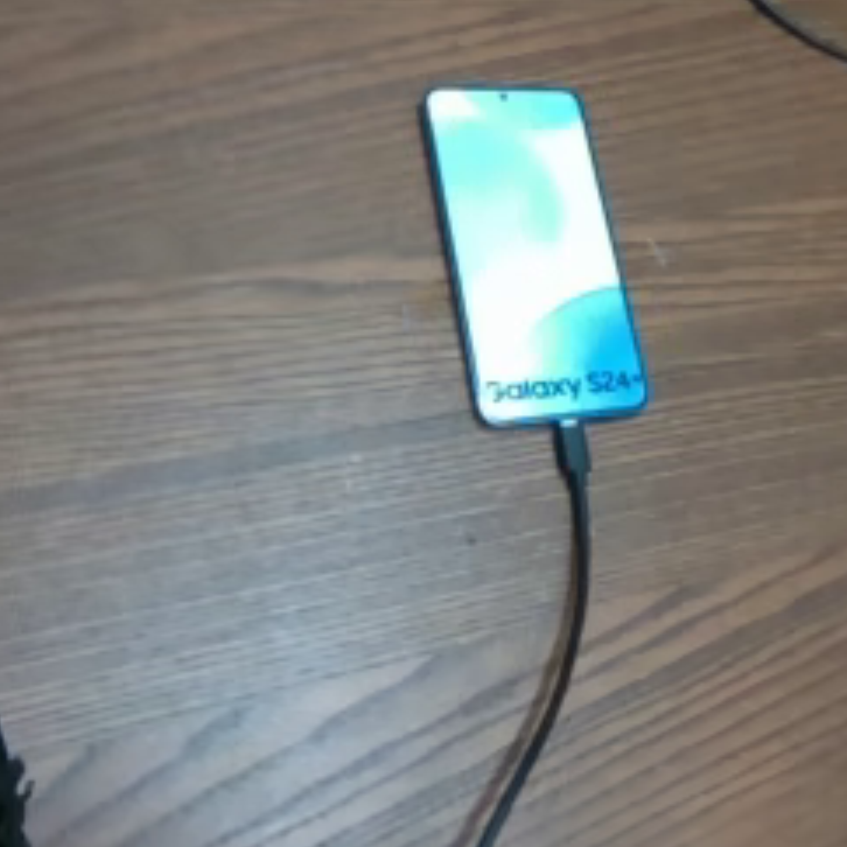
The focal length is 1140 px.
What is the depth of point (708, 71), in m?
0.572
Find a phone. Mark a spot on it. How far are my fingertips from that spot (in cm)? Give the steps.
Where the fingertips would meet: pixel (561, 772), depth ~ 9.5 cm
Phone: pixel (551, 344), depth ~ 47.6 cm
Ahead = object depth - fingertip depth = 47.6 - 9.5 = 38.1 cm
Right of the fingertips ~ -0.8 cm
Down from the fingertips ~ -4.4 cm
Total distance = sqrt(ahead**2 + right**2 + down**2) = sqrt(38.1**2 + (-0.8)**2 + (-4.4)**2) = 38.4 cm
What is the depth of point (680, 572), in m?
0.466
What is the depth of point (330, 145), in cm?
48.5
